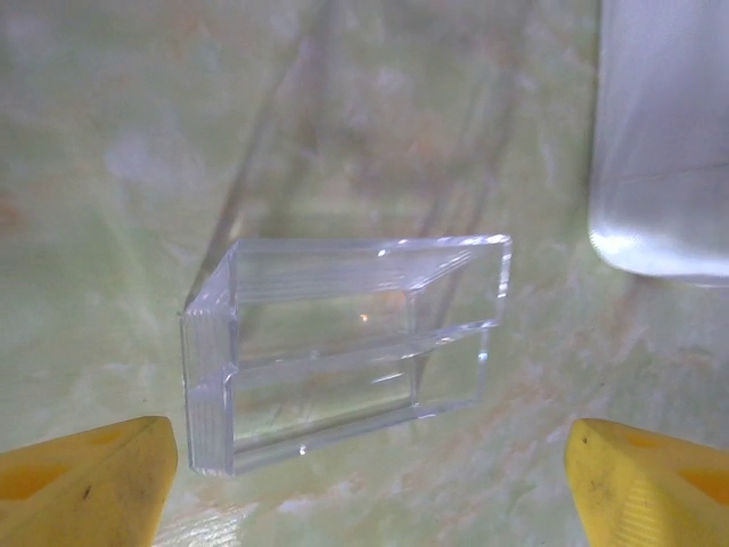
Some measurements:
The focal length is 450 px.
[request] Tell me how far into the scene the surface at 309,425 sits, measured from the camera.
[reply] approximately 191mm
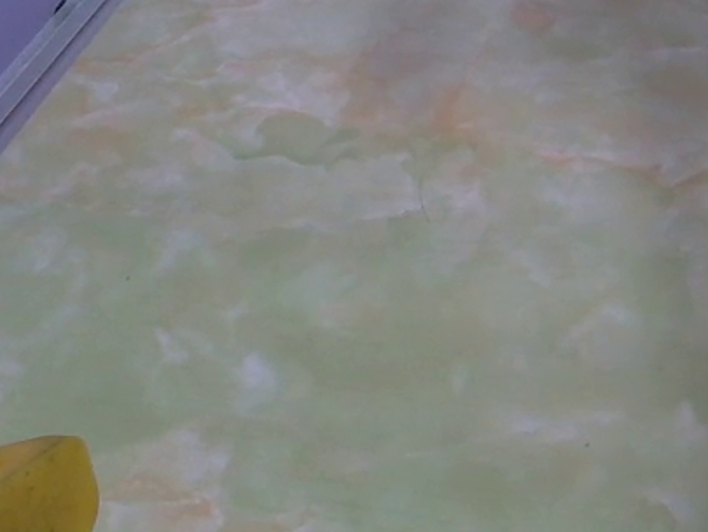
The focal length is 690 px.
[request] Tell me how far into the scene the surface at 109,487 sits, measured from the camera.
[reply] approximately 186mm
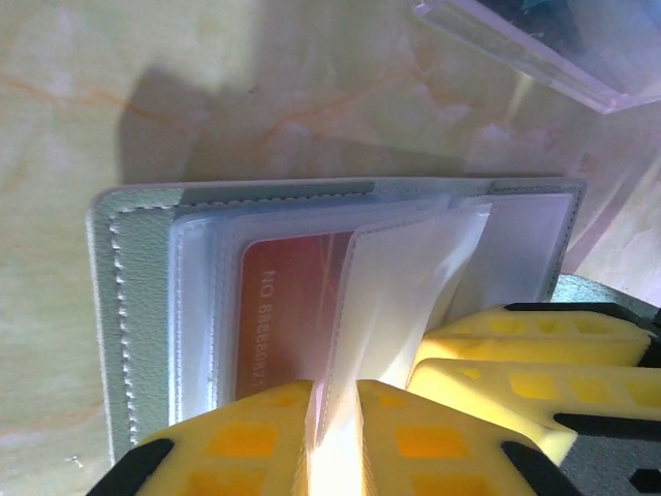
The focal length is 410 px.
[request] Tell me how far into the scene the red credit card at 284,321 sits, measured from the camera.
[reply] approximately 85mm
